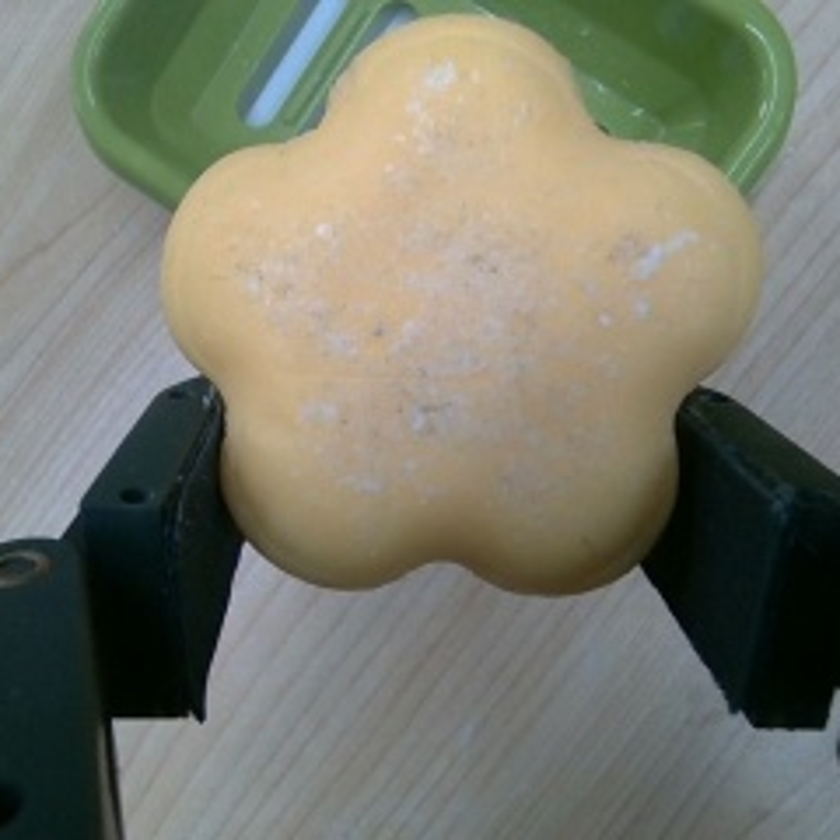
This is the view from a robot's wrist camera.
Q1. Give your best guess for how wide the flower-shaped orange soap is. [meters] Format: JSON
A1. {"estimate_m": 0.053}

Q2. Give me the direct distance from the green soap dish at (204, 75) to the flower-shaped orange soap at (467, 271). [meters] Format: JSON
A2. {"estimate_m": 0.135}

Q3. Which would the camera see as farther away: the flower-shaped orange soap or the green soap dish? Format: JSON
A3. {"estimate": "green soap dish"}

